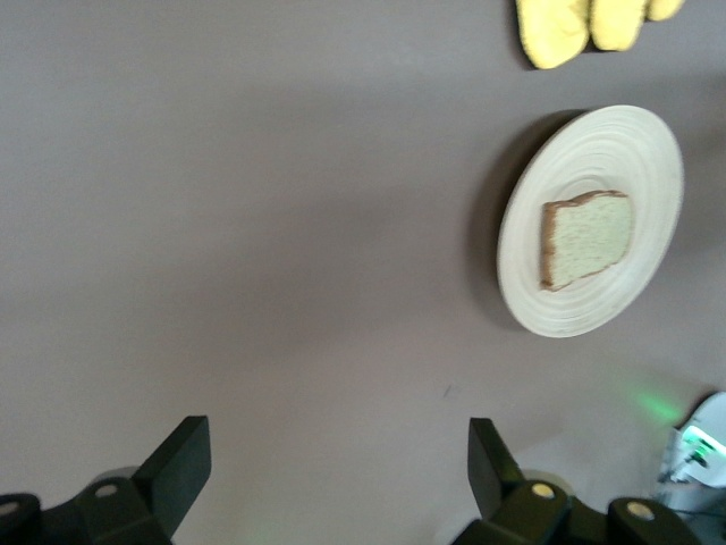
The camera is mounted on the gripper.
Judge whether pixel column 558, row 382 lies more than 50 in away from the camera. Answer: Nope
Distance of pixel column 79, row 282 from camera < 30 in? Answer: Yep
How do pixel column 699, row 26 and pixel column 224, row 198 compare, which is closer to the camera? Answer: Pixel column 224, row 198
